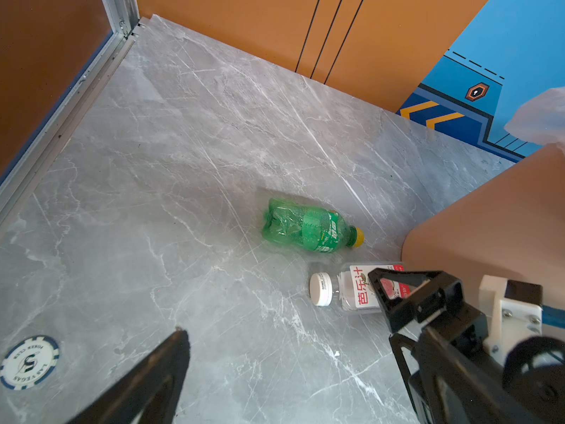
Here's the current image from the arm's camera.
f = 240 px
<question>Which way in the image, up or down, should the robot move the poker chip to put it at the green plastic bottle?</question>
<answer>up</answer>
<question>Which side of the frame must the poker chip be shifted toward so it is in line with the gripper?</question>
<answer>right</answer>
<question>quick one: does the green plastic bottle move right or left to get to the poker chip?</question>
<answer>left</answer>
